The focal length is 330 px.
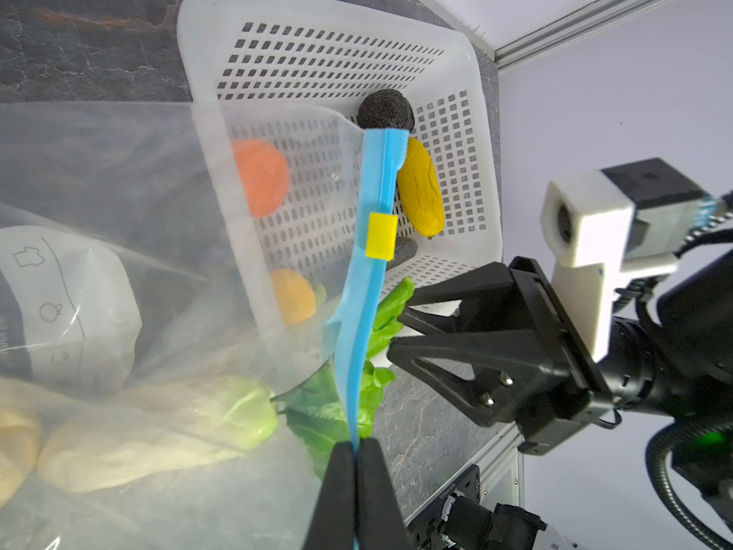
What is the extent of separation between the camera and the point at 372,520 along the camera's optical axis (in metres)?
0.066

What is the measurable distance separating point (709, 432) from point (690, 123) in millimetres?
574

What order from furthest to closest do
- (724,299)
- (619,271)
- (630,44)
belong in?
(630,44)
(724,299)
(619,271)

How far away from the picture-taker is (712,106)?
540 mm

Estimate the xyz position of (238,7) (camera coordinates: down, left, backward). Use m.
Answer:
(-0.149, 0.077, -0.192)

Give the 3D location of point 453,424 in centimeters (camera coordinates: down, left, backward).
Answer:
(23.3, -14.4, -56.7)

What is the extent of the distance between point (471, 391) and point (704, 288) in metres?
0.131

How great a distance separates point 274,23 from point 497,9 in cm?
54.9

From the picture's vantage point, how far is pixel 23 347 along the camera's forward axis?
0.575 ft

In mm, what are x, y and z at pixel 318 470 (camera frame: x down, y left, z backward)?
(72, 19, -132)

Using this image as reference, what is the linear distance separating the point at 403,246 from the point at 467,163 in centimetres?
13.7

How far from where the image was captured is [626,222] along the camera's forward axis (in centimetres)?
13.7

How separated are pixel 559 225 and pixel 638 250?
3.1cm

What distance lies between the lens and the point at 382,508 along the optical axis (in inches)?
2.73

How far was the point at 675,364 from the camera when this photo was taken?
20.1cm

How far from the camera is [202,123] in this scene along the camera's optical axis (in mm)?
177

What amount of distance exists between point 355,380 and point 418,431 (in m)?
0.453

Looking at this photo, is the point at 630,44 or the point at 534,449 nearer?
the point at 534,449

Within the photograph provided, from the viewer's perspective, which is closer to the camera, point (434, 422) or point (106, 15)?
point (106, 15)

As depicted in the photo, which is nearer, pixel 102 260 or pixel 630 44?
pixel 102 260

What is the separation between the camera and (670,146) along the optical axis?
1.883 feet

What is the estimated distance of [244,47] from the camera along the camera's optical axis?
22.5cm

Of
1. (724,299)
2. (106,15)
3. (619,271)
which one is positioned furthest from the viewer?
(106,15)
